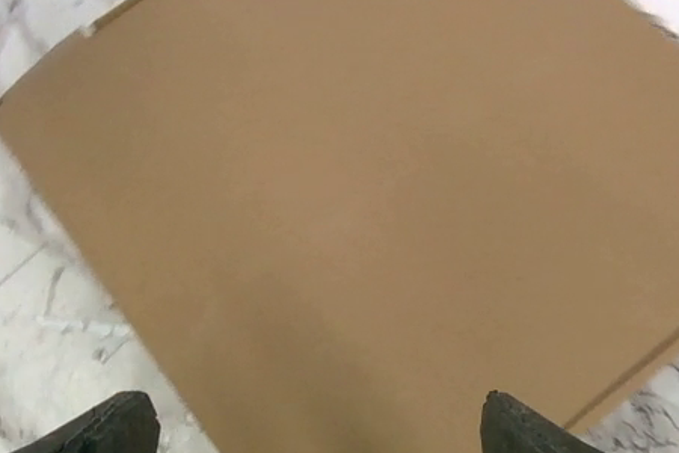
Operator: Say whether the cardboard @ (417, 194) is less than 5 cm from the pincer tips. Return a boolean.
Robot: False
